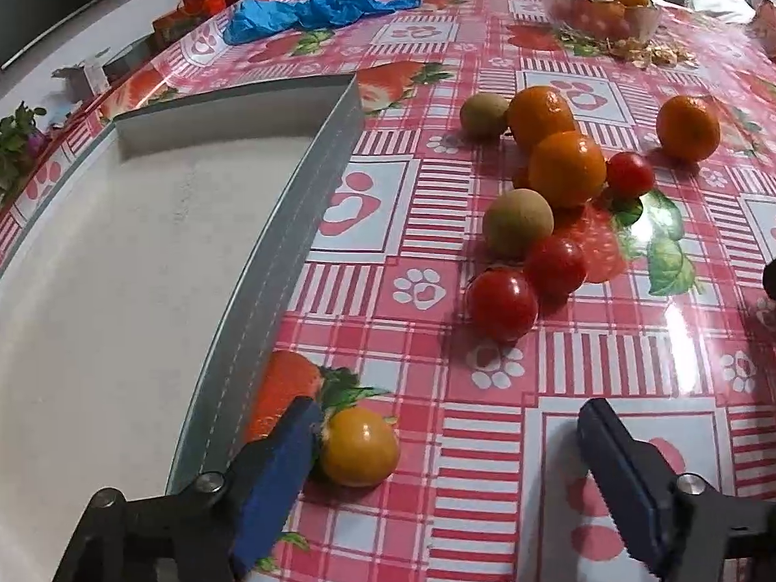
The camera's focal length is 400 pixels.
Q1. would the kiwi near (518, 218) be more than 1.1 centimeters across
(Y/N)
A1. Y

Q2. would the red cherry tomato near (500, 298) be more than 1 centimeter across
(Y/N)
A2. Y

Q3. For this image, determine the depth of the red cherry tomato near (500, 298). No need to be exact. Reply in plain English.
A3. Somewhere near 13 centimeters.

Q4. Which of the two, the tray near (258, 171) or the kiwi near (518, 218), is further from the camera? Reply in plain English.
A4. The tray is the farther one.

